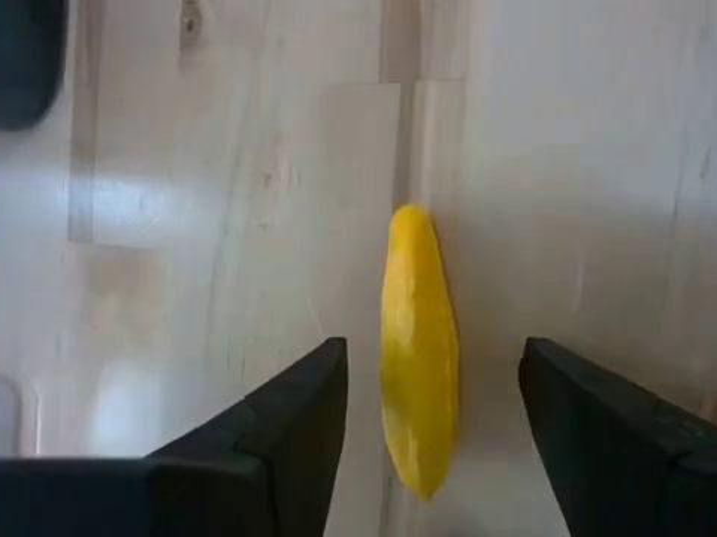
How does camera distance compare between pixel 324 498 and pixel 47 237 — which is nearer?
pixel 324 498

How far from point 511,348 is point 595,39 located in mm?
67

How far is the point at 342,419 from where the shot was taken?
0.10 m

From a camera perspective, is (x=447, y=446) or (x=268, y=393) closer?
(x=268, y=393)

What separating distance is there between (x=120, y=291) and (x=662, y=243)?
0.15 meters

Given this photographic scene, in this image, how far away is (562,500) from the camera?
0.08 metres

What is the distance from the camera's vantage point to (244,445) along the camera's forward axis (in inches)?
2.44

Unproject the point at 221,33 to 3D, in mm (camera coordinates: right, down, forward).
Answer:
(-37, -65, 136)

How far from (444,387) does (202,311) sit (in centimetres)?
7.5

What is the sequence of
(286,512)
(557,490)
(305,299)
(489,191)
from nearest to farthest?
(286,512) < (557,490) < (489,191) < (305,299)

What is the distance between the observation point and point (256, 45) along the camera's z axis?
13.2cm

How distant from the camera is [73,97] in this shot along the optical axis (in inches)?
6.34

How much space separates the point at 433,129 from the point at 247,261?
0.06 metres

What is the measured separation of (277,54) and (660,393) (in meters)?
0.12

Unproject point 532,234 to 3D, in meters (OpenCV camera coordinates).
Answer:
(0.038, -0.007, 0.103)

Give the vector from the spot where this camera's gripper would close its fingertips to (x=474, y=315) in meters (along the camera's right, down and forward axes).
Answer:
(0.008, -0.009, 0.000)

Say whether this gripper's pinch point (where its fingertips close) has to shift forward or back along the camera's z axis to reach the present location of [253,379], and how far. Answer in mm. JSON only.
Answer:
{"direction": "forward", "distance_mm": 26}

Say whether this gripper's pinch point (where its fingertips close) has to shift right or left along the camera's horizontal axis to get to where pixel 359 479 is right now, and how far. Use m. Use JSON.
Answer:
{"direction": "left", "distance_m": 0.018}

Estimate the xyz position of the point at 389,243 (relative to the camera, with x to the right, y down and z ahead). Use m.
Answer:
(0.008, -0.006, 0.117)

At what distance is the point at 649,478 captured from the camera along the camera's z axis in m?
0.06

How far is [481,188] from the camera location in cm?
10.7

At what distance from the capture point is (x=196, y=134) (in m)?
0.14

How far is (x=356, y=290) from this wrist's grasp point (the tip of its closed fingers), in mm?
26

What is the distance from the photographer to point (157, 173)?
0.15 m

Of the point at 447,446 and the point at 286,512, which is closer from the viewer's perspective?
the point at 286,512

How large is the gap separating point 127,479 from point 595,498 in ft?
0.22

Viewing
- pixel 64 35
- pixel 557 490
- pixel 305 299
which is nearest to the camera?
pixel 557 490
